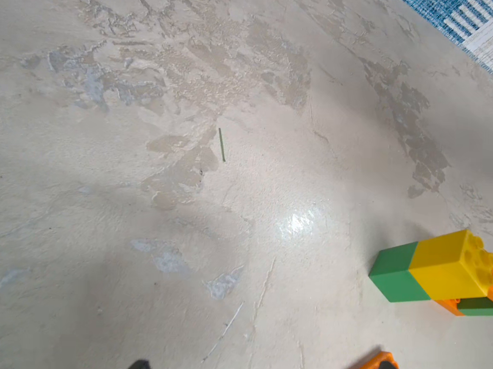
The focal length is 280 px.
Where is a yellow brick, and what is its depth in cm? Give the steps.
Position in the image: (452, 266)
Endpoints: (451, 234), (455, 298)
Span in pixels = √((455 - 451)² + (298 - 234)²) = 64 px
True span ≈ 4.3 cm
Distance = focal length · true span / span in pixels = 280 · 4.3 / 64 = 18.8 cm
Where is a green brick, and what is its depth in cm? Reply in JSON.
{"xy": [390, 276], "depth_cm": 23.1}
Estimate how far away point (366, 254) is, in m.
0.254
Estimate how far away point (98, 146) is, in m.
0.172
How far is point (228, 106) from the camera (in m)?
0.229
